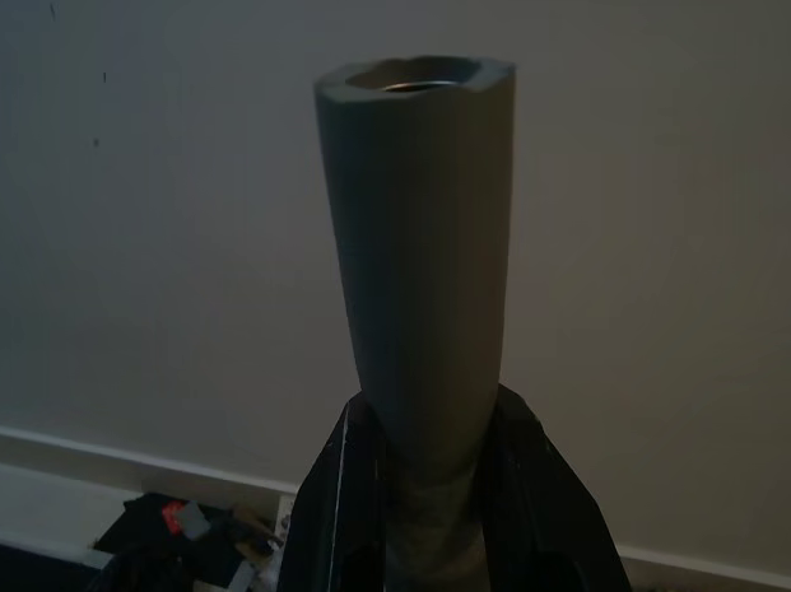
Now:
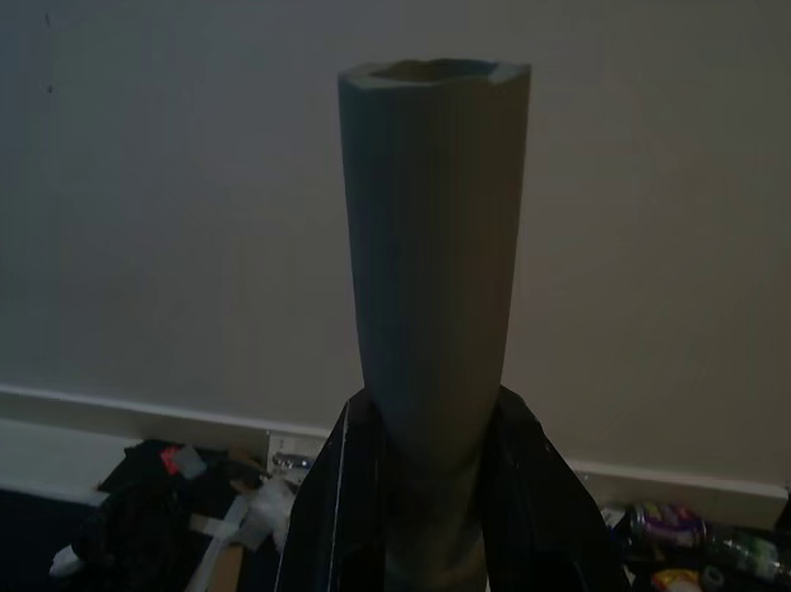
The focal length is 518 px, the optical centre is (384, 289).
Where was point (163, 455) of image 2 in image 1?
[165, 511]
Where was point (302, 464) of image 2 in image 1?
hidden
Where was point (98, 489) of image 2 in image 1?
[94, 547]
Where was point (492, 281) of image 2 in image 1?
on the gripper
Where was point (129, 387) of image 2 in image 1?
[135, 438]
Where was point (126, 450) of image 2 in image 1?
[126, 503]
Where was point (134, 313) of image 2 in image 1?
[150, 364]
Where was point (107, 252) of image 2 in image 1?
[129, 301]
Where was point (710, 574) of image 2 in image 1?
out of view
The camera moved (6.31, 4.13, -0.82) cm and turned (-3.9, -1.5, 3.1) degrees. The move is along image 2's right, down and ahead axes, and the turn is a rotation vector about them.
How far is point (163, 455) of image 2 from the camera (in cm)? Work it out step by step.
Same point in image 1: (165, 511)
Lens distortion: small
With the camera's turn undone = (165, 511) rotated by (3.9, 1.5, -3.1) degrees = (197, 479)
Shift in x = 197 - 163 = 34 px
Pixels from centre = 197 - 384 = -187 px
Depth = (focal length · move right - pixels from centre · move ahead) / shift = (518 · 6.31 - (-187) · (-0.82)) / 34 = (3268.58 - 153.34) / 34 = 3115.24 / 34 = 91.6 cm
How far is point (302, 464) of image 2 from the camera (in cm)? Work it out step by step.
Same point in image 1: hidden, so can't triangulate
Estimated depth ≈ 85.3 cm
